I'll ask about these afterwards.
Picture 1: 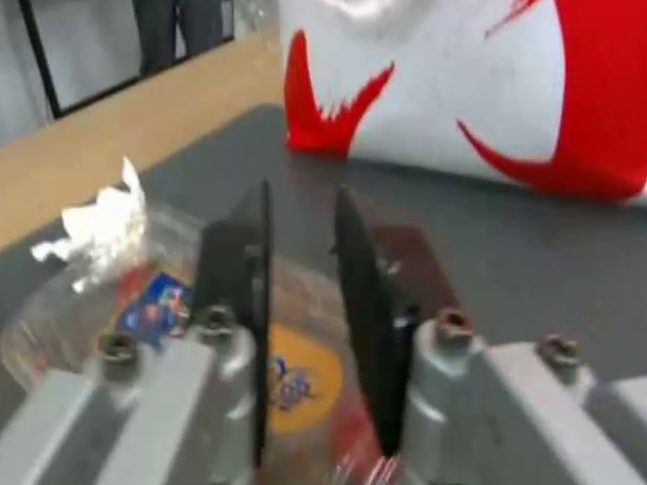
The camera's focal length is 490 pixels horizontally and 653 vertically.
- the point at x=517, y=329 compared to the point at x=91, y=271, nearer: the point at x=517, y=329
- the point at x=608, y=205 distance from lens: 11.6 inches
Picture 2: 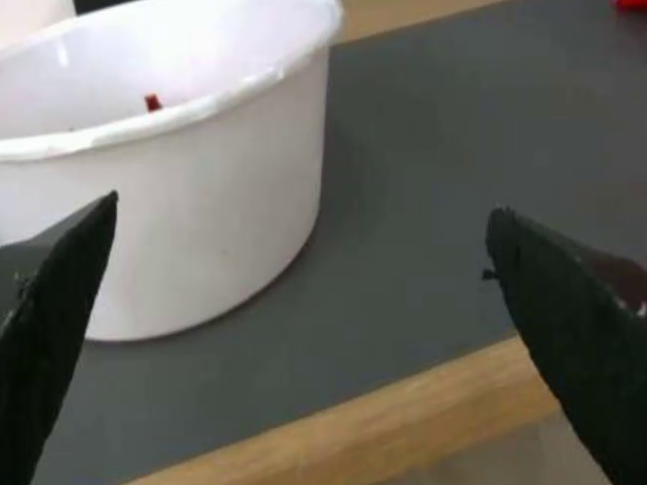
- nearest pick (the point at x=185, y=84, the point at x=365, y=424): the point at x=365, y=424
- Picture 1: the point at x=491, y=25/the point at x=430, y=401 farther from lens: the point at x=491, y=25
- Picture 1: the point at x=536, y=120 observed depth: 10.6 inches
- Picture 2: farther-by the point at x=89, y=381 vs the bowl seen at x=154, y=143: 1.5 inches
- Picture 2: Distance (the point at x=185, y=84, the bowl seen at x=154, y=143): 7.8 inches
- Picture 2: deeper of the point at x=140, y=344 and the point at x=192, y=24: the point at x=192, y=24
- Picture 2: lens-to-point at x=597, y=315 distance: 3.6 inches
